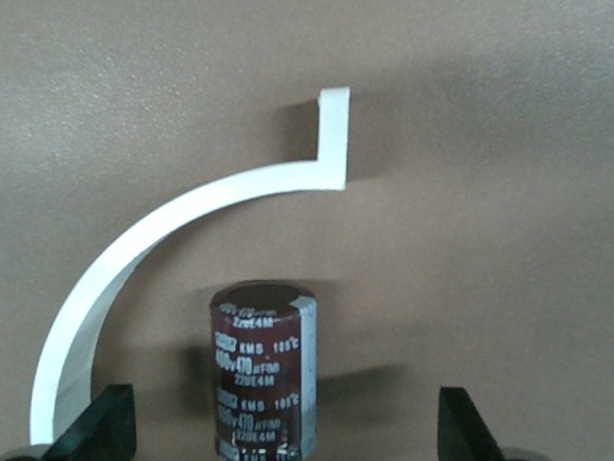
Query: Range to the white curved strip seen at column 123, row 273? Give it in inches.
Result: It's 5.5 inches away.
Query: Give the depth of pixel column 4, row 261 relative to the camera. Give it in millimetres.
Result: Roughly 160 millimetres.
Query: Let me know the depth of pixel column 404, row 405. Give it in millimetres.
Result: Around 168 millimetres.
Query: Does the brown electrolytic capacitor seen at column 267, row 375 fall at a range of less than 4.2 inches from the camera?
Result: no
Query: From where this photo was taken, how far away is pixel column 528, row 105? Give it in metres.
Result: Roughly 0.146 metres from the viewpoint.
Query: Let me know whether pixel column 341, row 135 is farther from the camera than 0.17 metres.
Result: no
